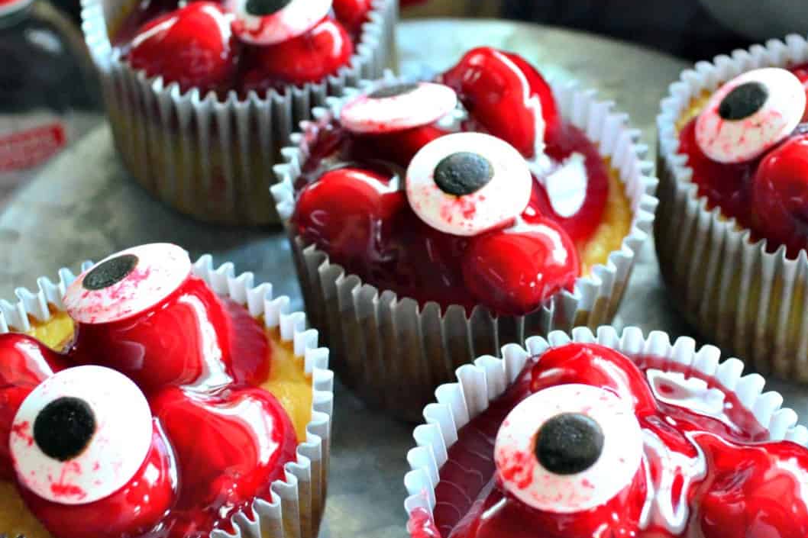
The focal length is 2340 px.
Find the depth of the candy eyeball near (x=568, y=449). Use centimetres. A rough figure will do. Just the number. 37
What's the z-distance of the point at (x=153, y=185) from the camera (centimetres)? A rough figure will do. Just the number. 52
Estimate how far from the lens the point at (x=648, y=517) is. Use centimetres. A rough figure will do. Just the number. 39
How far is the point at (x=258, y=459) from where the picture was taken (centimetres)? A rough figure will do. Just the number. 40
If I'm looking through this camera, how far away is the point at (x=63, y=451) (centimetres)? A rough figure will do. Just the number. 38
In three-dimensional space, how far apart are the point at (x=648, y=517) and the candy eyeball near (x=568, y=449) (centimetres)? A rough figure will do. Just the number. 2
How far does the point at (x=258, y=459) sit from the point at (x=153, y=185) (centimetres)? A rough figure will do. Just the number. 13
